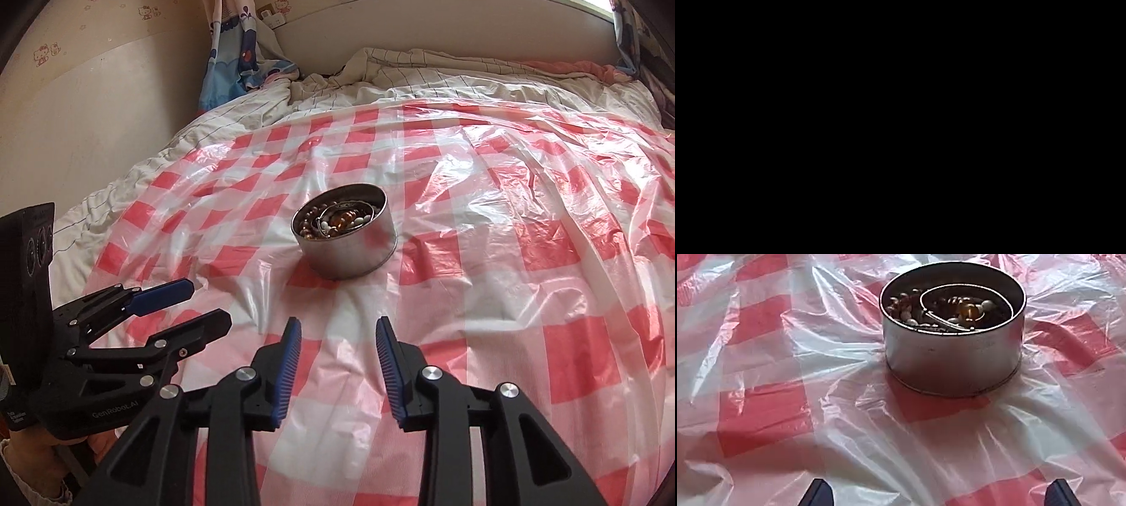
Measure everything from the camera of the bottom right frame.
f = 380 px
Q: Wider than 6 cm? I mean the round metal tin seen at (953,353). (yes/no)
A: Yes.
